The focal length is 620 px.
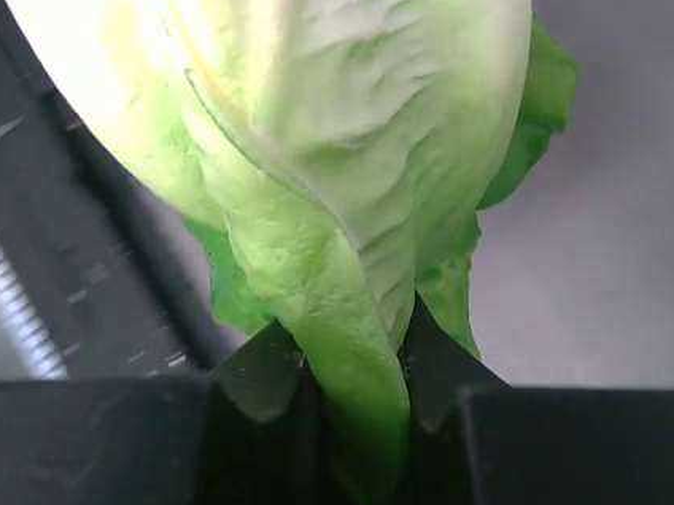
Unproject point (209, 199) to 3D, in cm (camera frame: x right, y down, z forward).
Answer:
(-1.9, -0.8, 9.3)

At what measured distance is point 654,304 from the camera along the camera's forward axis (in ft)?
1.207

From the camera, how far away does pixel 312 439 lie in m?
0.080

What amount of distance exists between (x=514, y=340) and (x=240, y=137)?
0.353m

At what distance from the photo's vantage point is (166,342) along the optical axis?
0.486 m

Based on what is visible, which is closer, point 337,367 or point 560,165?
point 337,367

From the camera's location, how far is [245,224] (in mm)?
85

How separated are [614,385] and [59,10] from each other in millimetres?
382

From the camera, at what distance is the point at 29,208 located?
0.511 m

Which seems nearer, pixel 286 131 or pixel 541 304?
pixel 286 131

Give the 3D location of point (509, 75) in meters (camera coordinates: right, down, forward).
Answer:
(0.027, -0.028, 0.095)

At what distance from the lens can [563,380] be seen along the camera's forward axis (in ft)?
1.285

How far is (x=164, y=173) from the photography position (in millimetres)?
93

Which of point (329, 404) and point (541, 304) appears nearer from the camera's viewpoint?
point (329, 404)

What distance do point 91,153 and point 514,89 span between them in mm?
458

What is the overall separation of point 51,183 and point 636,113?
1.413ft

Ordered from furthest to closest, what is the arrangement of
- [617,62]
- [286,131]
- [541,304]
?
[541,304] > [617,62] > [286,131]

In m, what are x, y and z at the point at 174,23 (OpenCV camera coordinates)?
(-0.020, -0.028, 0.076)

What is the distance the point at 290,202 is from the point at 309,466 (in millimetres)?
33

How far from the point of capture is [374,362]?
0.276ft

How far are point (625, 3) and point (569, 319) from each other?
19.5cm

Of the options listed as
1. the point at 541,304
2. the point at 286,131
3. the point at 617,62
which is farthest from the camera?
the point at 541,304

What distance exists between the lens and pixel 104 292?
1.636 feet
